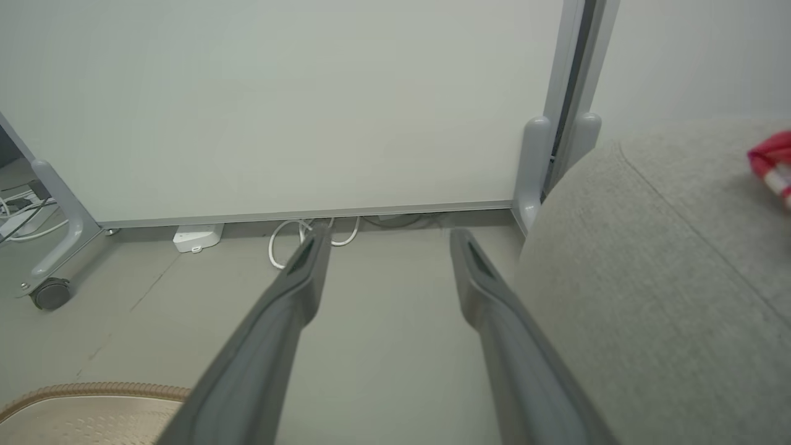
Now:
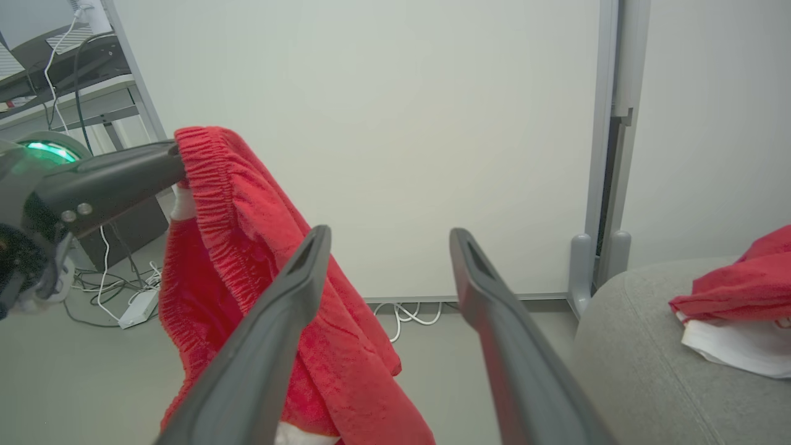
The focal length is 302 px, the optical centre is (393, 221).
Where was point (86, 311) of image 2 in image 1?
out of view
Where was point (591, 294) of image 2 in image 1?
[540, 201]
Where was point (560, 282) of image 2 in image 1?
[504, 184]
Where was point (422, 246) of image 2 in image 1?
[321, 135]
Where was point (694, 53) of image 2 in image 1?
out of view
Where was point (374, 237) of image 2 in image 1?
[250, 120]
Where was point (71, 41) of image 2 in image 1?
out of view
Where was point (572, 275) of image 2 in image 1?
[521, 176]
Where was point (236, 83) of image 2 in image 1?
out of view
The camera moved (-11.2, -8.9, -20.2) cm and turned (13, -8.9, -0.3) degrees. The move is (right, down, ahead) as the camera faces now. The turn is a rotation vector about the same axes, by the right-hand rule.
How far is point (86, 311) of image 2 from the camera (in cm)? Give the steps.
Match in image 1: out of view, so can't triangulate
Estimated depth ≈ 118.8 cm
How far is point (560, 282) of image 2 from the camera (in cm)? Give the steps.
Match in image 1: (504, 184)
Lens distortion: small
Corrected for the turn = (504, 184) rotated by (-13, 8.9, 0.3) degrees = (561, 254)
Shift in y = 254 - 282 = -28 px
Pixels from centre = 254 - 221 = 33 px
Depth = (focal length * move down - pixels from centre * move ahead) / shift = (302 * (-8.9) - 33 * (-20.2)) / (-28) = (-2687.8 - (-666.6)) / (-28) = -2021.2 / (-28) = 72.2 cm
